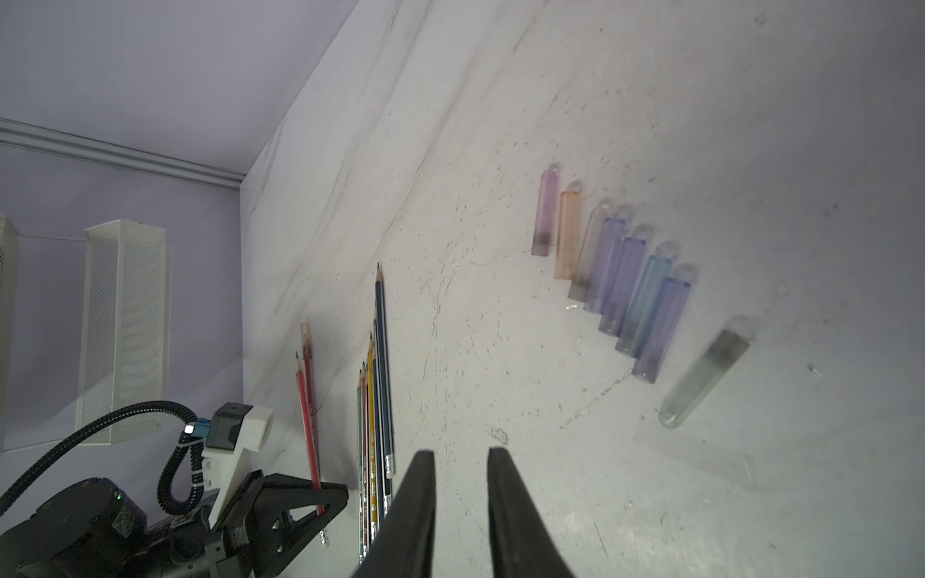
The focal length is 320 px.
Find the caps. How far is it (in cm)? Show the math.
Pixel: (624, 279)
Opposite edges: (607, 333), (636, 237)
Size in pixels = √((636 − 607)² + (333 − 237)²) = 100 px
True size ≈ 4.8 cm
Depth = focal length × true size ÷ size in pixels = 320 × 4.8 ÷ 100 = 15.4 cm
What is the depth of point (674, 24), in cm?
15.5
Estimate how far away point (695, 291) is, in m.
0.146
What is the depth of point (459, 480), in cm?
24.4
